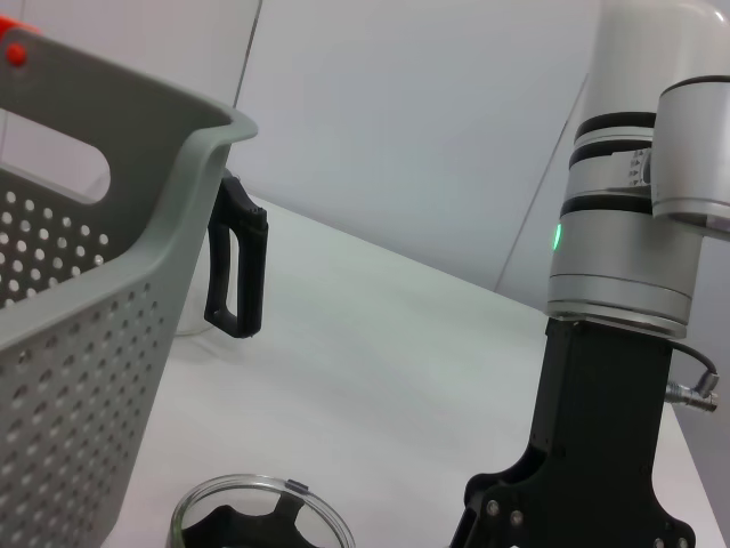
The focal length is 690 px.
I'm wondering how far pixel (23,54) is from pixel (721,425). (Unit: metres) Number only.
0.858

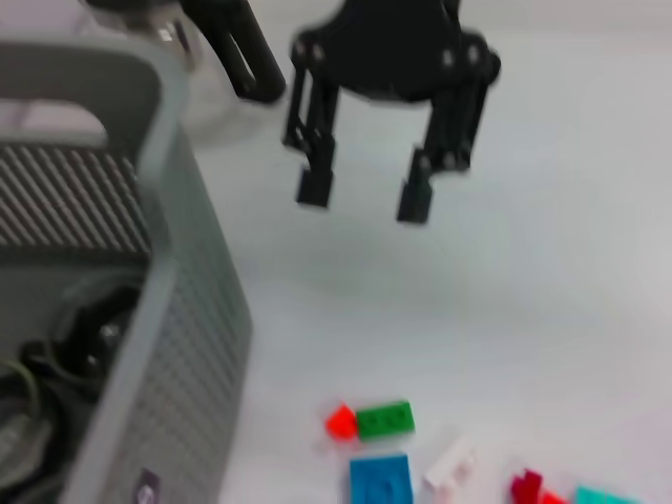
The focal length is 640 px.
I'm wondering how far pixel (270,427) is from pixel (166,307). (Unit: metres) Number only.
0.158

